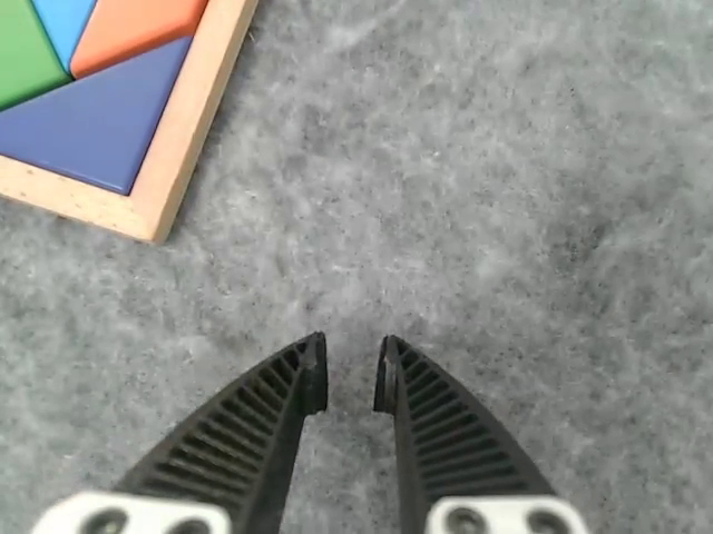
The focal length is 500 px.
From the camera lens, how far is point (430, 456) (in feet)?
0.29

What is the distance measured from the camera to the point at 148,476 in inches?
3.23

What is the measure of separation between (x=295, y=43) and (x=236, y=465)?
11.5cm

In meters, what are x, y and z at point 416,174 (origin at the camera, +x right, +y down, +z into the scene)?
(0.019, -0.025, 0.144)

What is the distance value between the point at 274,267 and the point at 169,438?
5.8 centimetres

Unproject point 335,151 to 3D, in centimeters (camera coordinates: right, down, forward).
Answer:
(-0.4, -3.1, 14.4)

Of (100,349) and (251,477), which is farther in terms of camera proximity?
(100,349)

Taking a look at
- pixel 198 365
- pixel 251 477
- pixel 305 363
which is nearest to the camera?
pixel 251 477

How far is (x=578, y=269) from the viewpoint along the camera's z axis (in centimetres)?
14.3

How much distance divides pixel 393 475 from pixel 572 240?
0.268ft

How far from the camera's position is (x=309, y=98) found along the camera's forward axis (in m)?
0.15

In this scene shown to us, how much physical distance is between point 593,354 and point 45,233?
0.15 meters

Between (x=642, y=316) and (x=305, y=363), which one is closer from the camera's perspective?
(x=305, y=363)

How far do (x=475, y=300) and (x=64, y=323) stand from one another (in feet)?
0.36

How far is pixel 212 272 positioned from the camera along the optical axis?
0.14m

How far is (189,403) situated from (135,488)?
5.6 cm

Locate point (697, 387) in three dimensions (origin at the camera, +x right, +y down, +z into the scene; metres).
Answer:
(0.096, 0.035, 0.140)

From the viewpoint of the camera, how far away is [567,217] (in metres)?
0.14

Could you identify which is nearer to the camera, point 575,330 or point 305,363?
point 305,363

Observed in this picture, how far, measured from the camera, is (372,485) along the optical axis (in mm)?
134

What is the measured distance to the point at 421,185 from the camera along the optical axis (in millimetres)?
144

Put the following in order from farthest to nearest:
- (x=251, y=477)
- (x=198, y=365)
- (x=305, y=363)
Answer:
(x=198, y=365) → (x=305, y=363) → (x=251, y=477)

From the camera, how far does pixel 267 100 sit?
0.14 meters
